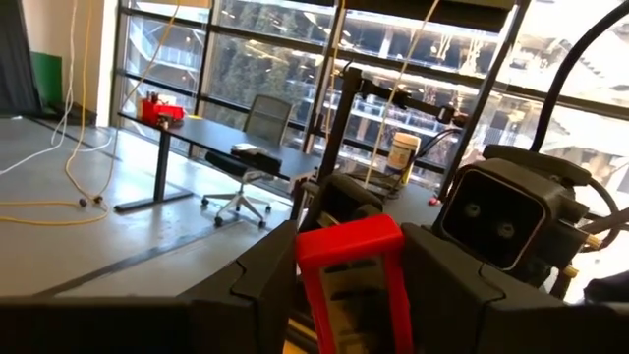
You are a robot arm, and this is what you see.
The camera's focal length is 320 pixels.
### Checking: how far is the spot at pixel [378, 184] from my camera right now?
It's about 1116 millimetres away.

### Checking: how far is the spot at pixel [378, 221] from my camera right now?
It's about 104 millimetres away.

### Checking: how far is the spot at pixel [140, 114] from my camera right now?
It's about 2269 millimetres away.

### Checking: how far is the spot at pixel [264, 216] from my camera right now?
It's about 2997 millimetres away.

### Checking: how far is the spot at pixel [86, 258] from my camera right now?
It's about 1877 millimetres away.

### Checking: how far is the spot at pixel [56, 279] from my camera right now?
It's about 1664 millimetres away.

